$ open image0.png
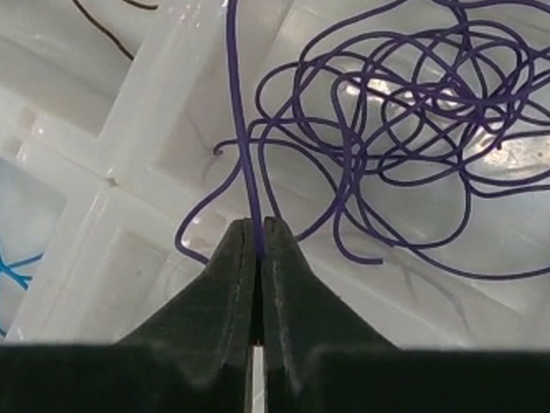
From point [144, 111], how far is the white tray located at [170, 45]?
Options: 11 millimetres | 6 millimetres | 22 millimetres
22 millimetres
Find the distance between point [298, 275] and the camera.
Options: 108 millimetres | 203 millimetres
108 millimetres
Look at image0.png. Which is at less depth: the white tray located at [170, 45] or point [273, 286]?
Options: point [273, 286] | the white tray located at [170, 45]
point [273, 286]
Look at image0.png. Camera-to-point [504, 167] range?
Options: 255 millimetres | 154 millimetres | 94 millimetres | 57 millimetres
255 millimetres
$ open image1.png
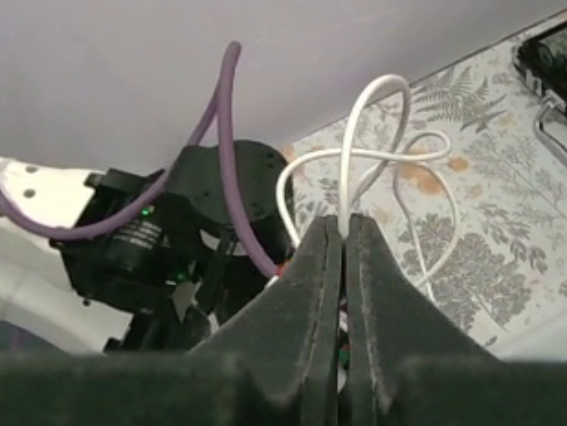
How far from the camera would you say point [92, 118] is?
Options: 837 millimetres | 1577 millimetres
837 millimetres
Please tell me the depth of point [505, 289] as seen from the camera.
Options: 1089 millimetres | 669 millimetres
669 millimetres
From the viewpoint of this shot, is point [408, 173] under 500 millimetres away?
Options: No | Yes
No
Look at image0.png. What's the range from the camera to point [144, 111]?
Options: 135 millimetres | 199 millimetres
199 millimetres
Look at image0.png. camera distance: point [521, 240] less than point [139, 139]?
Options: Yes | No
No
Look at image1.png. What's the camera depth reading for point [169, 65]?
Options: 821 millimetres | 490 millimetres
821 millimetres
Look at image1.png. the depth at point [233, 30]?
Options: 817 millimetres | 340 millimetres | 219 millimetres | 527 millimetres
817 millimetres
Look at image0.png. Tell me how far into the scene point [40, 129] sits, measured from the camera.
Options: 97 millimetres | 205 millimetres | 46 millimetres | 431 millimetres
205 millimetres
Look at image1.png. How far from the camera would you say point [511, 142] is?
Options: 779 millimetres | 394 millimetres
779 millimetres
